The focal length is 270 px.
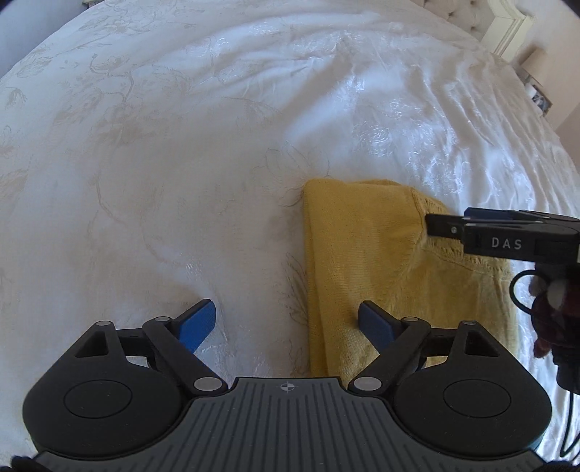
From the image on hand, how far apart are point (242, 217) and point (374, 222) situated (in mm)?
99

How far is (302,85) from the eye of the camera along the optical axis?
273 millimetres

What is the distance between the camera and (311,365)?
15.8 cm

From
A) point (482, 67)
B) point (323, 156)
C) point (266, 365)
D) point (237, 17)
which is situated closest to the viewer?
point (266, 365)

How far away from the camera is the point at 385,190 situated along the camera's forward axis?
0.713 feet

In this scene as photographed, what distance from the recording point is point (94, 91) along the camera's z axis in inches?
8.10

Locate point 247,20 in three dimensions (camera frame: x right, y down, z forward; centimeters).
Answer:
(-6.7, -37.8, 34.0)

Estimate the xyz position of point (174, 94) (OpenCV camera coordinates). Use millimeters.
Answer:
(-114, -149, 226)

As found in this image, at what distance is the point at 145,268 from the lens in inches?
6.11

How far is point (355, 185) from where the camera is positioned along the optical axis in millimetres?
212

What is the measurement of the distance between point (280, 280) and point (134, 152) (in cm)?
15.8

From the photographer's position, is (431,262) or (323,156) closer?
(431,262)

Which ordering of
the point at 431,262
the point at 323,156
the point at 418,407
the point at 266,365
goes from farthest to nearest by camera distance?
1. the point at 323,156
2. the point at 431,262
3. the point at 266,365
4. the point at 418,407

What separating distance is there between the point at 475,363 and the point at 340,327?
10.4 centimetres

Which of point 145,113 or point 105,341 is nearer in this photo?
point 105,341

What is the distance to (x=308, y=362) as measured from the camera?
0.524 feet

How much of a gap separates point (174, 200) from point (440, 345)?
0.598 feet

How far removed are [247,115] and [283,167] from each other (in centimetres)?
7.0

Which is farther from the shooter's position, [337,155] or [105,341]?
[337,155]

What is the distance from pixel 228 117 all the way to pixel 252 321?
0.590 feet

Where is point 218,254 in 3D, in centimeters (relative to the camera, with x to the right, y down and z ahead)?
(-4.5, 0.8, 17.3)

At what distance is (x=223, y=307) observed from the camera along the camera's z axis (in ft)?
0.525

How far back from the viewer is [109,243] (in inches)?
6.08
